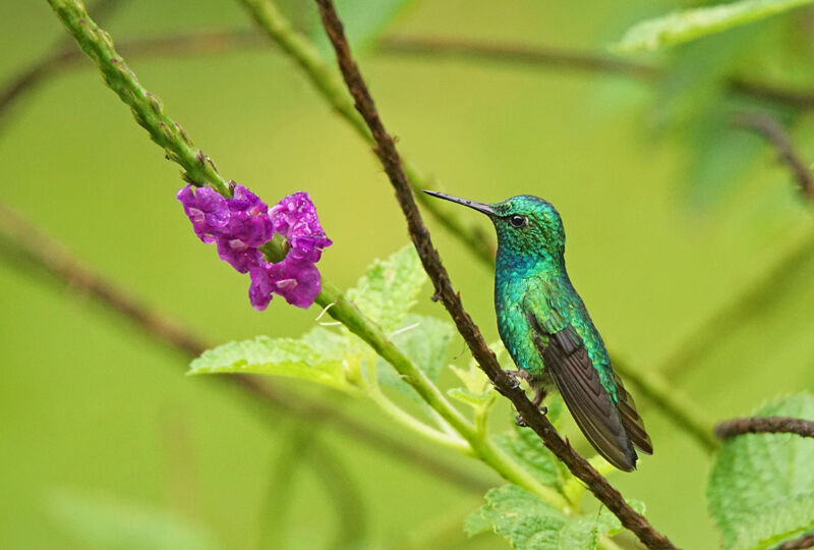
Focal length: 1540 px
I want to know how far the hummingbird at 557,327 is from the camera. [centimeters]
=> 38.2 cm
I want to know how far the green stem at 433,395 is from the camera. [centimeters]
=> 36.0 cm
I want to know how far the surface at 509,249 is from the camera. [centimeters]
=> 39.6 cm
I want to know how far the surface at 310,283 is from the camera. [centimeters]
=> 32.3 cm
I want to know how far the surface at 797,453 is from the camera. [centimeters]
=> 43.1 cm
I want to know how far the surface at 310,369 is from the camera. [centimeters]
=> 38.1 cm
